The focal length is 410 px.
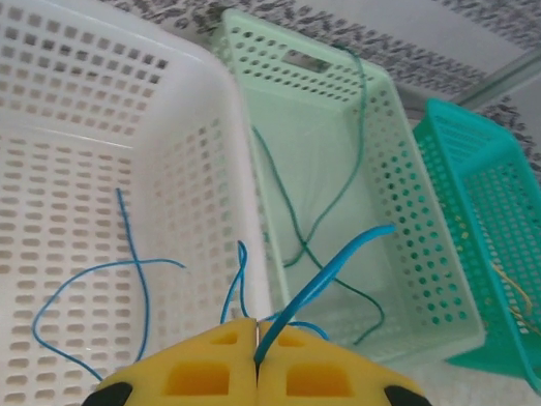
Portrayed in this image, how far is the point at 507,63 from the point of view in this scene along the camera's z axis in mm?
707

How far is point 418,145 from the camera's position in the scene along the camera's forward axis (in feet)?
1.730

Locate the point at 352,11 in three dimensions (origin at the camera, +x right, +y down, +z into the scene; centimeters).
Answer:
(9.1, -21.4, 45.2)

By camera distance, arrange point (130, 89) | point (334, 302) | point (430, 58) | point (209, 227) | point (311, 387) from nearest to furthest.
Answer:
point (311, 387) < point (209, 227) < point (130, 89) < point (334, 302) < point (430, 58)

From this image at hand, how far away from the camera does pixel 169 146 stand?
0.326 m

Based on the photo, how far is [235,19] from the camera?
0.375m

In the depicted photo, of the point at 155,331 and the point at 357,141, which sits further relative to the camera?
the point at 357,141

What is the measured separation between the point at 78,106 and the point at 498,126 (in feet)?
1.957

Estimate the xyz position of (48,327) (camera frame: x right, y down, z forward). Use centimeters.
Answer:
(-14.2, 8.0, 25.5)

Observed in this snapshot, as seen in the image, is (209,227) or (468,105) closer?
(209,227)

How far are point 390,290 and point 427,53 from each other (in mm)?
349

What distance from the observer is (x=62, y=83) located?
10.84 inches

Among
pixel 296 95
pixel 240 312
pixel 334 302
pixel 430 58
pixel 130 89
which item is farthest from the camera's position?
pixel 430 58

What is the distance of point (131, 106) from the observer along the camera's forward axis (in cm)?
30.8

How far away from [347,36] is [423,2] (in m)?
0.094

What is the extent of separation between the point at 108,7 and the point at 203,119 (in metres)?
0.097

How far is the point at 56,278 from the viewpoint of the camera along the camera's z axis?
26.9 centimetres

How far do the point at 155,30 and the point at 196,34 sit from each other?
14.2cm

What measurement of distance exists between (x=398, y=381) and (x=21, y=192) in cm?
28.7

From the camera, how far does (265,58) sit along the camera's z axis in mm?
432

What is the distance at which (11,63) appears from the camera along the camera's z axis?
25.4cm

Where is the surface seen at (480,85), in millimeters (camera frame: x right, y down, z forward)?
(385, -215, 750)

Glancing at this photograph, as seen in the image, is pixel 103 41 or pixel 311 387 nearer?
pixel 311 387
